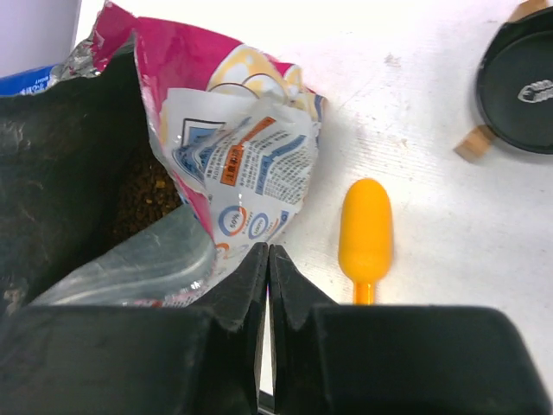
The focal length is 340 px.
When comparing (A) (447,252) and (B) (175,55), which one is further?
(A) (447,252)

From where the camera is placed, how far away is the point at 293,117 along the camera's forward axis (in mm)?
243

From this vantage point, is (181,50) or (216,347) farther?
(181,50)

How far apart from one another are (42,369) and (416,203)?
1.289 feet

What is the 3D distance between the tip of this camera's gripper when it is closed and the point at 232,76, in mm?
96

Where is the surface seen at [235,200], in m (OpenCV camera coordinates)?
(-0.027, -0.004, 0.233)

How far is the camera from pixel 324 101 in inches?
15.74

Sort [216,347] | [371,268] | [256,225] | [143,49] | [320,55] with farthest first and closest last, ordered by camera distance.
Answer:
1. [320,55]
2. [371,268]
3. [256,225]
4. [143,49]
5. [216,347]

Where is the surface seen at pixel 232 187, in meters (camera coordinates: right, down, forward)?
(-0.028, -0.013, 0.227)

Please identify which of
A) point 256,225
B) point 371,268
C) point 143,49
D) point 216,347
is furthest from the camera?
point 371,268

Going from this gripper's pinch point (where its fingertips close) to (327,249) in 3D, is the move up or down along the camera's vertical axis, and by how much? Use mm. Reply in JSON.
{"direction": "down", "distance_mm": 34}

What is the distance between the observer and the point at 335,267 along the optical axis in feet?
1.350

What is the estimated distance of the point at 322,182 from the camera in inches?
16.24

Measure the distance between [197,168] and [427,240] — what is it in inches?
11.36

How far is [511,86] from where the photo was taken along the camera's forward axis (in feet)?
1.064

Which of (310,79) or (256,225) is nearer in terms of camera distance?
(256,225)

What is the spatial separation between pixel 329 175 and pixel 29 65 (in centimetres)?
50.7

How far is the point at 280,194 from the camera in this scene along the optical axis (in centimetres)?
28.3

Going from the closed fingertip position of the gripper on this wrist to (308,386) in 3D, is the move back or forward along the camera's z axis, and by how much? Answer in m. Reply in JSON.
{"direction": "back", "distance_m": 0.113}

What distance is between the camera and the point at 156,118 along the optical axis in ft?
0.508

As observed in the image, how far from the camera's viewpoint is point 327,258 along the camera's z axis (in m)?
0.414

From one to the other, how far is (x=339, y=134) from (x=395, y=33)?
12.7cm

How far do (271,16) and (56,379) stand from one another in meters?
0.469

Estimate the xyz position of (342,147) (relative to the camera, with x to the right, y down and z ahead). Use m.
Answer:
(0.080, -0.070, 0.403)

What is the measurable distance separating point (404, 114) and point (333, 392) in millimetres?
396

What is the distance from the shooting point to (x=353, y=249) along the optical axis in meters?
0.368

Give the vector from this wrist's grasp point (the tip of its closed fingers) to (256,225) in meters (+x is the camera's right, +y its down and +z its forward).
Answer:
(-0.011, -0.004, 0.108)
